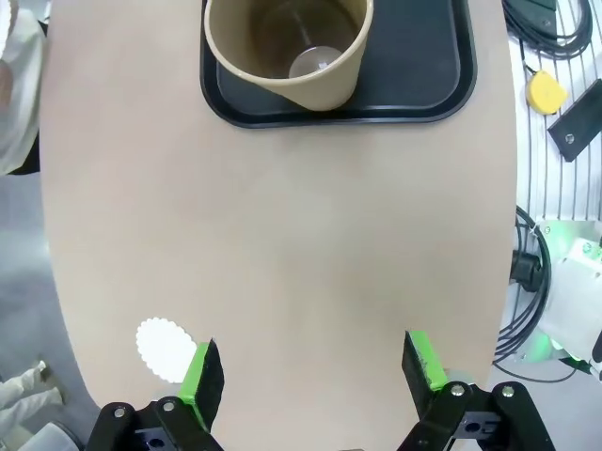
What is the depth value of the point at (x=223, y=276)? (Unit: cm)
35.2 centimetres

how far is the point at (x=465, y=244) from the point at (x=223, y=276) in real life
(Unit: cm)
24.8 centimetres

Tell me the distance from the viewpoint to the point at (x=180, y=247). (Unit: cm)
35.5 centimetres

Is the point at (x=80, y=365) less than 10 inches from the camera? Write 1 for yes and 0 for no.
0

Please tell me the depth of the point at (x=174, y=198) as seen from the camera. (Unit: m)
0.345 metres

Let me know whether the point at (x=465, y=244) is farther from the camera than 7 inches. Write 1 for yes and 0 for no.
1

